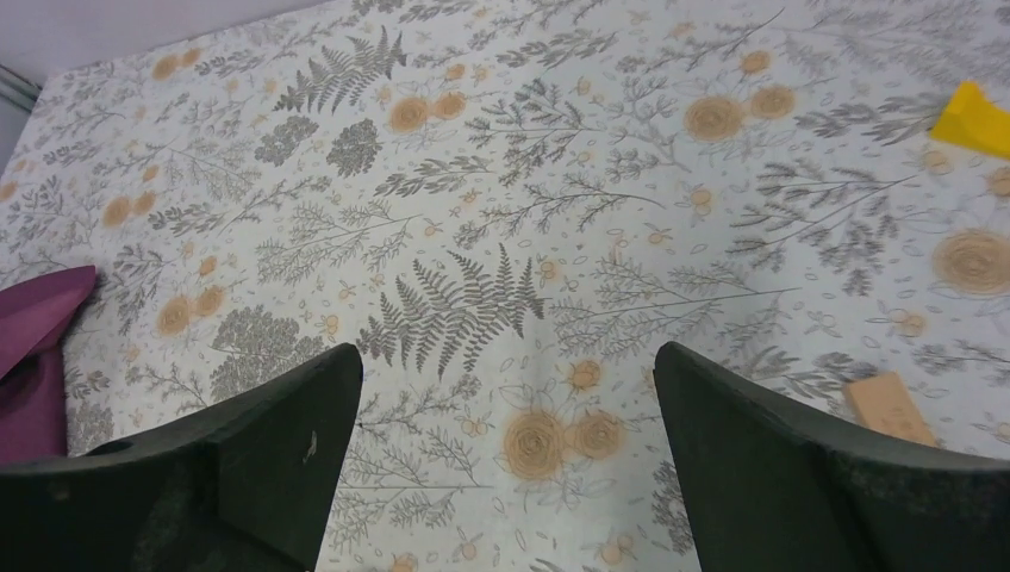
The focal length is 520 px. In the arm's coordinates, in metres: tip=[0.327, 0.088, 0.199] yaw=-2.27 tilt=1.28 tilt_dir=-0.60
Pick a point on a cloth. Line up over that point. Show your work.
Cloth: pixel (499, 190)
Where the gripper would land: (611, 433)
Offset right in the image ~ -0.074 m
Offset up in the image ~ 0.192 m
Image right, in the arm's axes = (cos(yaw), sin(yaw)) = (cos(-2.27), sin(-2.27)) = (-0.644, -0.765)
Image up, in the arm's axes = (-sin(yaw), cos(yaw)) = (0.765, -0.644)
Move = offset right * image right + offset up * image up = -0.074 * (-0.644, -0.765) + 0.192 * (0.765, -0.644) = (0.195, -0.067) m
New position = tip + move = (0.327, 0.088) + (0.195, -0.067) = (0.522, 0.021) m
Distance to move = sqrt(0.195**2 + (-0.067)**2) = 0.206 m
Already lined up (within 0.02 m)? 0.206 >= 0.02, so no
